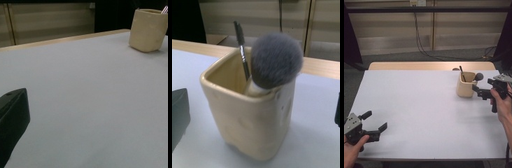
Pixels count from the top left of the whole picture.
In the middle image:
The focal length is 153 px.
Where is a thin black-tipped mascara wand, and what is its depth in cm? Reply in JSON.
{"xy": [241, 43], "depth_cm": 18.7}
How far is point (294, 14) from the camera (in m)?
1.264
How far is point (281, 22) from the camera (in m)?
1.331
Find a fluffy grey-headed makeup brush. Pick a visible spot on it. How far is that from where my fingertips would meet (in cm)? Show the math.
Where the fingertips would meet: at (260, 92), depth: about 11.2 cm
Fluffy grey-headed makeup brush: at (276, 61), depth: about 8.7 cm
Ahead = object depth - fingertip depth = 8.7 - 11.2 = -2.5 cm
Right of the fingertips: about 0.8 cm
Down from the fingertips: about -1.9 cm
Total distance = sqrt(ahead^2 + right^2 + down^2) = sqrt((-2.5)^2 + 0.8^2 + (-1.9)^2) = 3.2 cm
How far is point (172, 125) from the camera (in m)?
0.071
